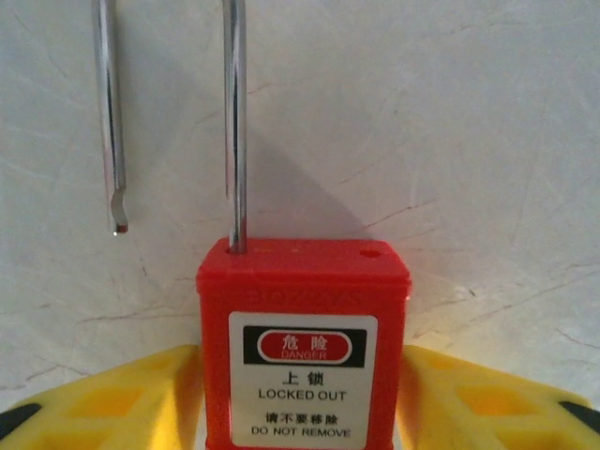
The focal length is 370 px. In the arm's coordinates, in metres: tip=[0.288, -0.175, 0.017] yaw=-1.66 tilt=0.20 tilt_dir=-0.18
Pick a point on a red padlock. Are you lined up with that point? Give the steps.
Red padlock: pixel (302, 282)
Where the gripper would land: (297, 365)
Offset right in the picture ≈ 0.000 m
Offset up in the picture ≈ 0.032 m
Picture right, in the arm's axes = (cos(yaw), sin(yaw)) = (cos(-1.66), sin(-1.66)) = (-0.089, -0.996)
Picture up, in the arm's axes = (-sin(yaw), cos(yaw)) = (0.996, -0.089)
Move = offset right * picture right + offset up * picture up = 0.000 * (-0.089, -0.996) + 0.032 * (0.996, -0.089) = (0.032, -0.003) m
Target = tip + move = (0.288, -0.175) + (0.032, -0.003) = (0.320, -0.178) m
Length of the move = sqrt(0.032^2 + (-0.003)^2) = 0.032 m
Lined up (within 0.02 m)? 0.032 >= 0.02, so no
